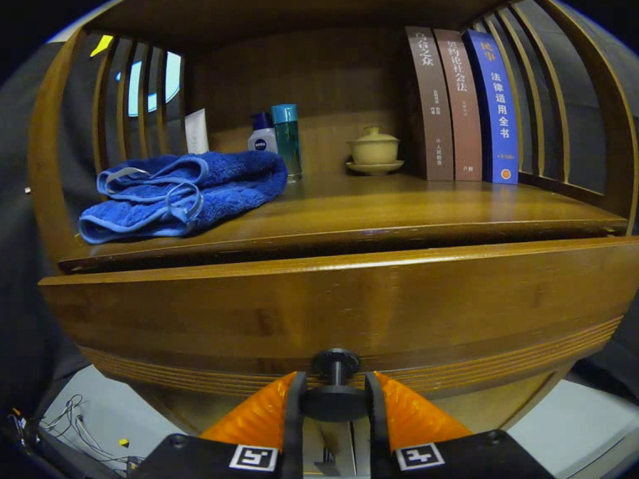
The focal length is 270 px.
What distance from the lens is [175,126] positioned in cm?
38.5

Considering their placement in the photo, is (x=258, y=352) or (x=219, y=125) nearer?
(x=258, y=352)

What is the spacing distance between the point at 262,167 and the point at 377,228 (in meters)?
0.174

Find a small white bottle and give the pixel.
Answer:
[262, 134]

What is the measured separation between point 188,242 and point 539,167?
384 mm

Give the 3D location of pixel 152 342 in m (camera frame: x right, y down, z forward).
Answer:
(-0.106, 0.069, 0.136)

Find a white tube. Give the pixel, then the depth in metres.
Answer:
(197,131), 0.382 metres

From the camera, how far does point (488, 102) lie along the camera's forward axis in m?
0.244

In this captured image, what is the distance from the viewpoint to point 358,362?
12.1 centimetres

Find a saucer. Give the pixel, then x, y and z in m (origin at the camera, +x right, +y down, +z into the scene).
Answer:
(374, 167), at (0.076, -0.117, 0.369)

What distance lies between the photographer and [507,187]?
0.251m

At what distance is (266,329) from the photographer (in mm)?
124

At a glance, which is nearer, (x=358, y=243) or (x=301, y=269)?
(x=301, y=269)

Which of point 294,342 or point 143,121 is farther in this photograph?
point 143,121

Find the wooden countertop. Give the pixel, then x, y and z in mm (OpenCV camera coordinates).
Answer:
(432, 210), at (75, -24, 172)

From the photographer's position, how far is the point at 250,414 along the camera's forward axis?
0.084m

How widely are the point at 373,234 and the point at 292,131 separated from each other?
0.992ft

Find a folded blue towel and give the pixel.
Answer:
(184, 193)

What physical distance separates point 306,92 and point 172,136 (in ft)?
0.793

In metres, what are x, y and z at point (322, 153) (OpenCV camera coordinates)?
(0.002, -0.172, 0.456)

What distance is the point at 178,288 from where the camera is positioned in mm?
122

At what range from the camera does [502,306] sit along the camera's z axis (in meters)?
0.112
